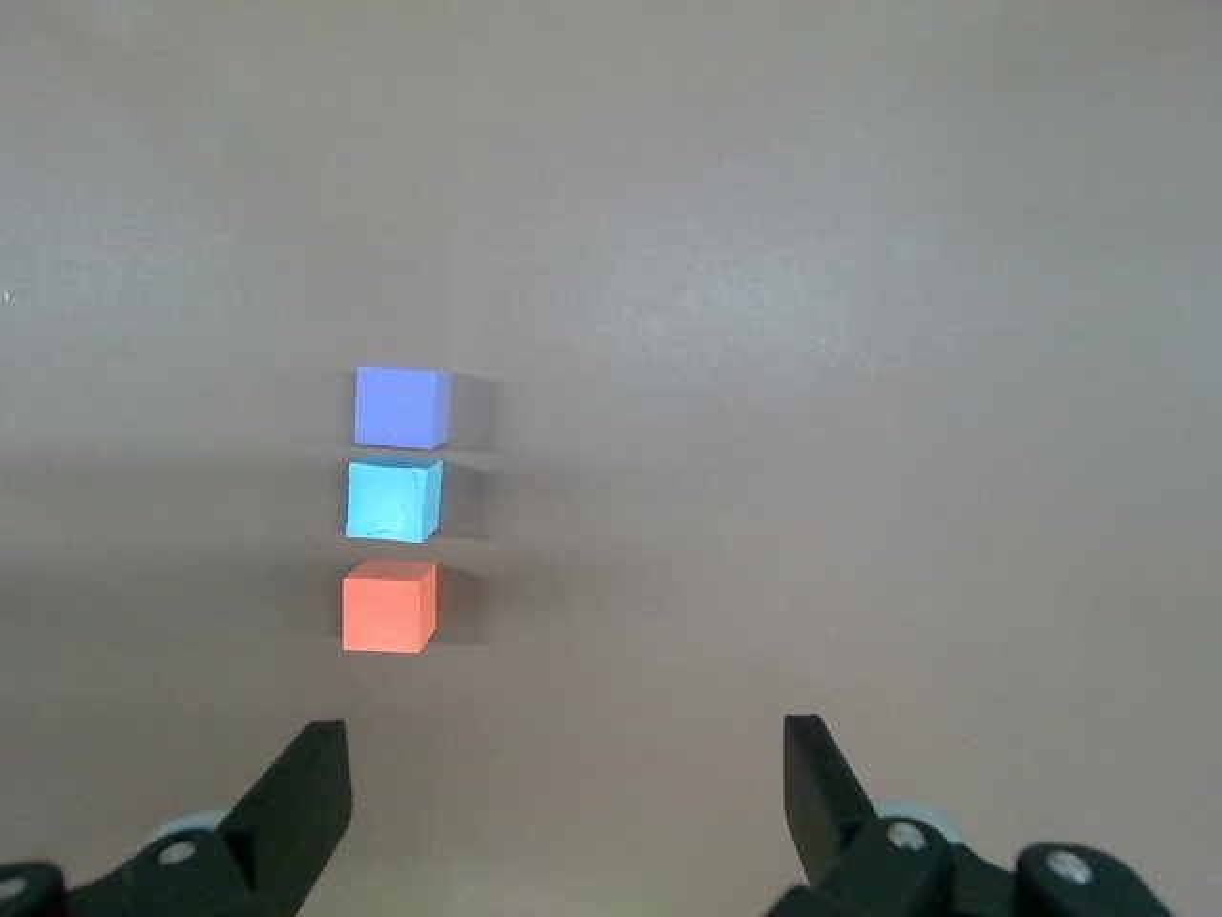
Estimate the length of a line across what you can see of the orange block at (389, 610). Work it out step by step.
Actual size ≈ 7.5 cm
Edges: (388, 652), (391, 560)
Size in pixels = sqrt((391 - 388)^2 + (652 - 560)^2) = 92 px
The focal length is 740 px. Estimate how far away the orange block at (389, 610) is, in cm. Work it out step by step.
Distance = focal length * actual size / size in pixels = 740 * 7.5 / 92 = 60.3 cm
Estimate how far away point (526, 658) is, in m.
0.656
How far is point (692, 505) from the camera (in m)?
0.638
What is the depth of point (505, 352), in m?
0.620
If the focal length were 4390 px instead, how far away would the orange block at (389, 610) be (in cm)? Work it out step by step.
Distance = focal length * actual size / size in pixels = 4390 * 7.5 / 92 = 357.9 cm
